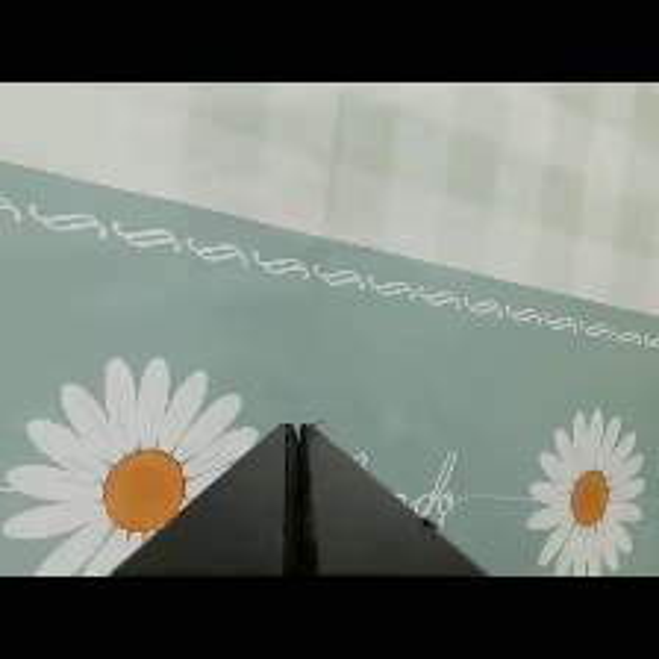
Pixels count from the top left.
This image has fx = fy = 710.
The spot at pixel [563, 398] is less than 220 millimeters from camera, true? Write 1 for yes and 0 for no. 0
The spot at pixel [39, 439] is less than 700 millimeters from camera, true? Write 1 for yes and 0 for no. 1
The spot at pixel [395, 280] is less than 300 millimeters from camera, true? Write 1 for yes and 0 for no. 0
The spot at pixel [116, 175] is less than 100 millimeters from camera, true? Write 1 for yes and 0 for no. 0
The spot at pixel [125, 528] is less than 420 millimeters from camera, true? Write 1 for yes and 0 for no. 1
The spot at pixel [51, 198] is less than 400 millimeters from camera, true? Write 1 for yes and 0 for no. 1
How far away from the viewer does the spot at pixel [278, 422] sit? Tell me briefly. About 351 millimeters.
